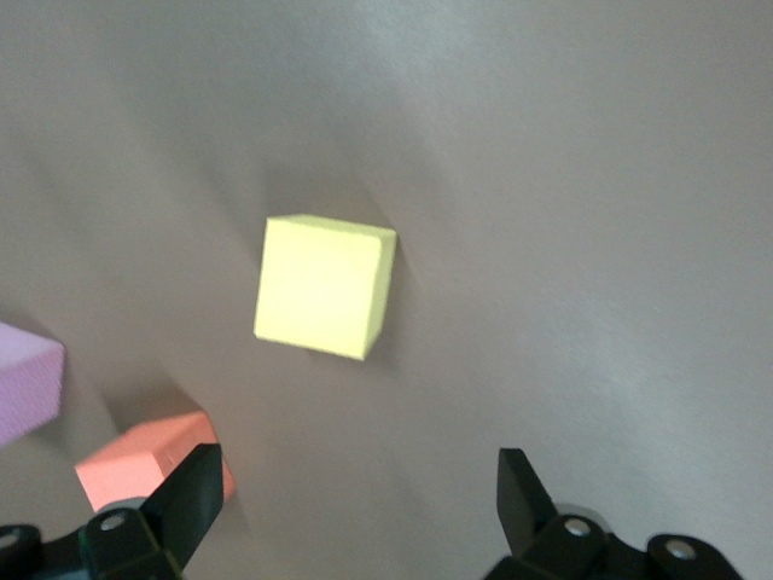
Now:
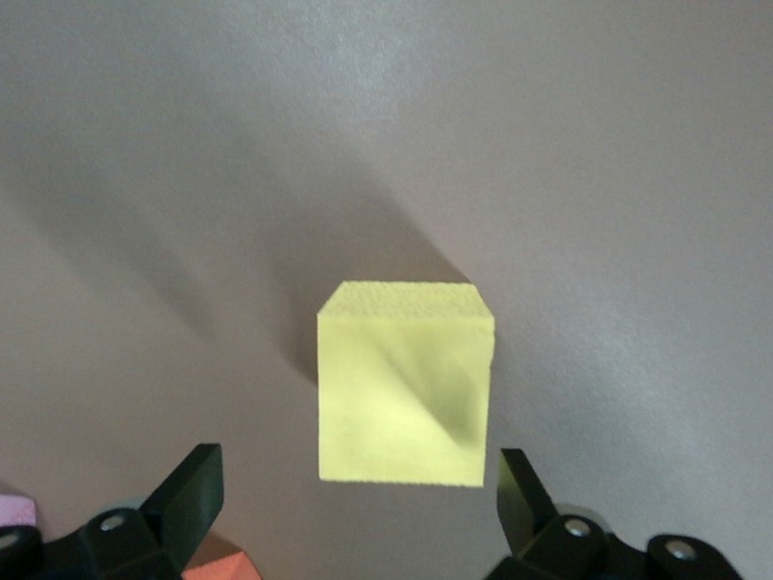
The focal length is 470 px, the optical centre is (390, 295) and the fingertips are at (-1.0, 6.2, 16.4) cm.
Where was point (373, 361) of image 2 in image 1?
[301, 256]
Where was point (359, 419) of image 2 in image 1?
[288, 297]
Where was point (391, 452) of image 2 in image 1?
[305, 323]
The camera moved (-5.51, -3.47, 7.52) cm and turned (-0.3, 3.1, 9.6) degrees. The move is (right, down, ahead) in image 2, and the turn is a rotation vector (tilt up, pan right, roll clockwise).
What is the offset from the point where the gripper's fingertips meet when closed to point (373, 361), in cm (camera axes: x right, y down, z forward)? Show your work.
In image 1: (301, 256)
Lens distortion: small
Corrected for the turn = (301, 256) rotated by (0.3, -3.1, -9.6) degrees = (269, 271)
Disparity in x = 269 − 373 = -104 px
Pixels from centre = 269 − 390 = -121 px
Depth = (focal length × move right − pixels from centre × move ahead) / disparity = (470 × (-5.51) − (-121) × 7.52) / (-104) = (-2589.7 − (-909.92)) / (-104) = -1679.78 / (-104) = 16.2 cm
Right of the camera = (x − centre x) × depth / focal length = (373 − 390) × 16.2 / 470 = -0.6 cm
Down from the camera = (y − centre y) × depth / focal length = (361 − 295) × 16.2 / 470 = 2.3 cm
Offset = (right, down, depth) − fingertips = (-0.6, 2.3, 16.2) − (-1.0, 6.2, 16.4) = (0.4, -3.9, -0.2) cm
Between the fingers? no
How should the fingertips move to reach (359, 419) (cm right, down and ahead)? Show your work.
In image 1: (288, 297)
Lens distortion: small
Corrected for the turn = (288, 297) rotated by (0.3, -3.1, -9.6) degrees = (263, 314)
Disparity in y = 314 − 419 = -105 px
Pixels from centre = 314 − 295 = 19 px
Depth = (focal length × move down − pixels from centre × move ahead) / disparity = (470 × (-3.47) − 19 × 7.52) / (-105) = (-1630.9 − 142.88) / (-105) = -1773.78 / (-105) = 16.9 cm
Right of the camera = (x − centre x) × depth / focal length = (359 − 390) × 16.9 / 470 = -1.1 cm
Down from the camera = (y − centre y) × depth / focal length = (419 − 295) × 16.9 / 470 = 4.5 cm
Offset = (right, down, depth) − fingertips = (-1.1, 4.5, 16.9) − (-1.0, 6.2, 16.4) = (-0.1, -1.7, 0.5) cm
Between the fingers? maybe
